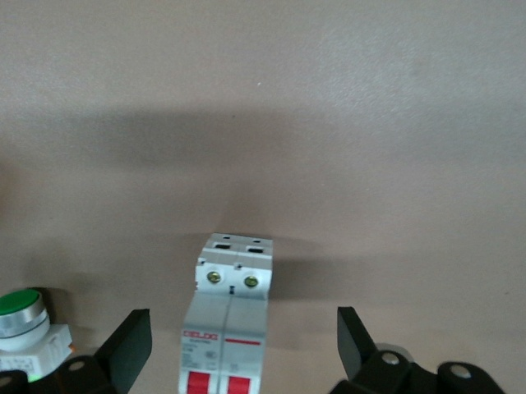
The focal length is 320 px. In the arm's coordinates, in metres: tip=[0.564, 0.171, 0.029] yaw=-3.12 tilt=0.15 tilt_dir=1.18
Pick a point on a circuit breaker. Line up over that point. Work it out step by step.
Circuit breaker: at (228, 320)
Where the gripper would land: (243, 313)
Gap right in the picture ≈ -0.005 m
Gap up in the picture ≈ 0.007 m (measured parallel to the ground, though from here the point appears below the landing spot)
Picture right, in the arm's axes = (cos(yaw), sin(yaw)) = (cos(-3.12), sin(-3.12)) = (-1.000, -0.022)
Picture up, in the arm's axes = (-sin(yaw), cos(yaw)) = (0.022, -1.000)
Move = gap right × picture right + gap up × picture up = -0.005 × (-1.000, -0.022) + 0.007 × (0.022, -1.000) = (0.005, -0.007) m
Goal = tip + move = (0.564, 0.171) + (0.005, -0.007) = (0.569, 0.164) m
Length of the move = √(0.005² + (-0.007)²) = 0.009 m
Lined up already (within 0.02 m)? 0.009 < 0.02, so yes
